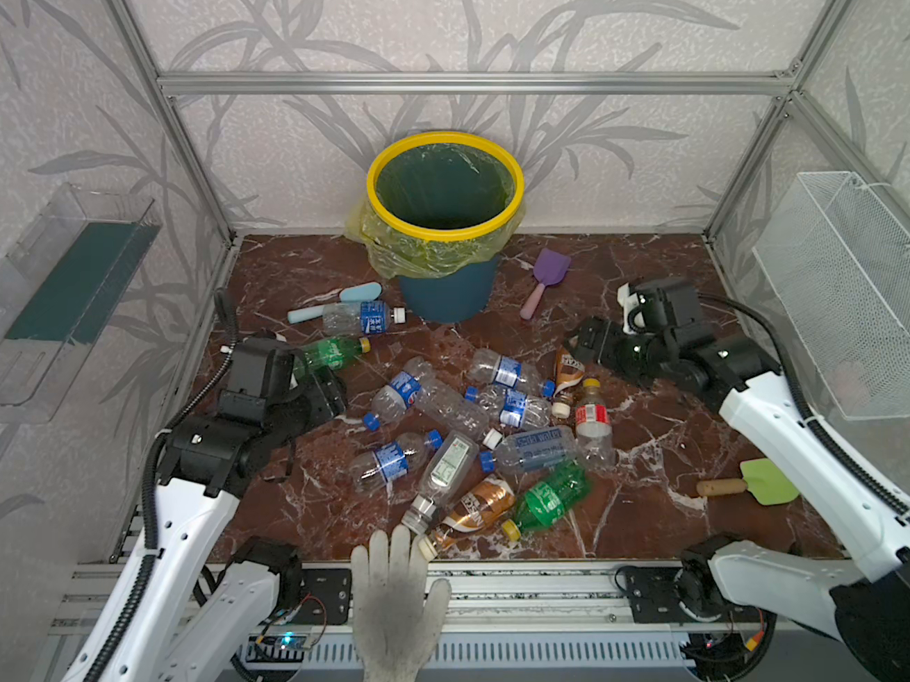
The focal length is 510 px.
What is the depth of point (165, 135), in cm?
102.5
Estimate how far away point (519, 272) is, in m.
1.168
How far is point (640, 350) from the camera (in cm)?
66.5
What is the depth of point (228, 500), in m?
0.474
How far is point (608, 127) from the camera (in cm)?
107.6
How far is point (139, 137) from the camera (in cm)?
95.7
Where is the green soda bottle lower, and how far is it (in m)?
(544, 506), 0.782 m
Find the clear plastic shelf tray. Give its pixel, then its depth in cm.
(44, 310), 68.2 cm
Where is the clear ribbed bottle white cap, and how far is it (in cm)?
(442, 404), 88.0 cm
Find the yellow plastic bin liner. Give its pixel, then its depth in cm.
(398, 255), 87.9 cm
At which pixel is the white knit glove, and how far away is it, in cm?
(390, 589), 75.5 cm
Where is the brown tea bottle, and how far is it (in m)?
(490, 502), 0.790 m
